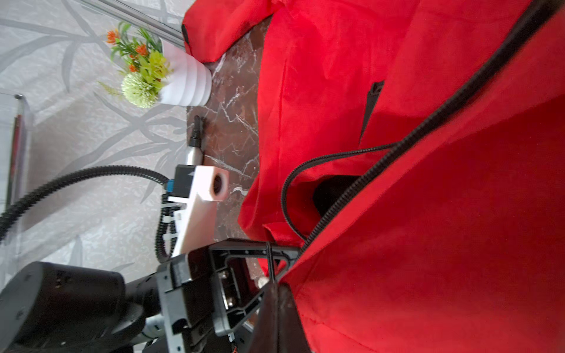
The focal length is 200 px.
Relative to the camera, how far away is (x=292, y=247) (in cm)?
16.8

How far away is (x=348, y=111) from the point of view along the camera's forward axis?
219 mm

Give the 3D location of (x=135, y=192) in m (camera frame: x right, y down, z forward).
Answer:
(-0.409, 0.039, 0.581)

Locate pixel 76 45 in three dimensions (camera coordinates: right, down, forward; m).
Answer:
(-0.516, -0.324, 0.516)

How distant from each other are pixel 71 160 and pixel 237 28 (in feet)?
1.68

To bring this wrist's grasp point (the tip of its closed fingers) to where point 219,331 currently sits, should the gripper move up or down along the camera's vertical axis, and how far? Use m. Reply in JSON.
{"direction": "down", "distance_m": 0.064}

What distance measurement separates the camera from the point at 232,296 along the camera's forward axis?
0.547 feet

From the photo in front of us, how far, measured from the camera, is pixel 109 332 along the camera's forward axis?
154 mm

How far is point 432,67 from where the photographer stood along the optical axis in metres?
0.14

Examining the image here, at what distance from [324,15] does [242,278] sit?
0.28m

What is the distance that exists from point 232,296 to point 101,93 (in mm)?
660

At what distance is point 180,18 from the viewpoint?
2.013 ft

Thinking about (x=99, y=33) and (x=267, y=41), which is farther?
(x=99, y=33)

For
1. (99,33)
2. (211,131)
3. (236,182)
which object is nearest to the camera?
(236,182)

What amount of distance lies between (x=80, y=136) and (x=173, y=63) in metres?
0.33

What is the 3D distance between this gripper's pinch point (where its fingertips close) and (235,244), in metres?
0.09

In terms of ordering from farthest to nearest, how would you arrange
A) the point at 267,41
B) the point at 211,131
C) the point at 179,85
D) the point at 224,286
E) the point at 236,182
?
the point at 211,131 → the point at 179,85 → the point at 236,182 → the point at 267,41 → the point at 224,286

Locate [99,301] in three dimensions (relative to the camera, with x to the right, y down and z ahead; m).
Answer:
(-0.135, 0.089, 0.153)

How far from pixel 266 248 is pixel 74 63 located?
0.70 m

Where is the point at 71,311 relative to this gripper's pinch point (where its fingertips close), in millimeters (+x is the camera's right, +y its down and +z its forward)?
(-141, 36, 43)

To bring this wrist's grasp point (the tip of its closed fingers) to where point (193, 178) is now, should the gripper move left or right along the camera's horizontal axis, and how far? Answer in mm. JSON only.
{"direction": "left", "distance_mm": 78}

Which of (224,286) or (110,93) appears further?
(110,93)

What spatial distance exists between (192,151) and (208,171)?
35.7cm

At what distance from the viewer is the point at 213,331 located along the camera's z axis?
16.2 centimetres

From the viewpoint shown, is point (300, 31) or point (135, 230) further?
point (135, 230)

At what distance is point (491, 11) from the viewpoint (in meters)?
0.12

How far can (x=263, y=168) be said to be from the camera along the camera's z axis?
25.4 cm
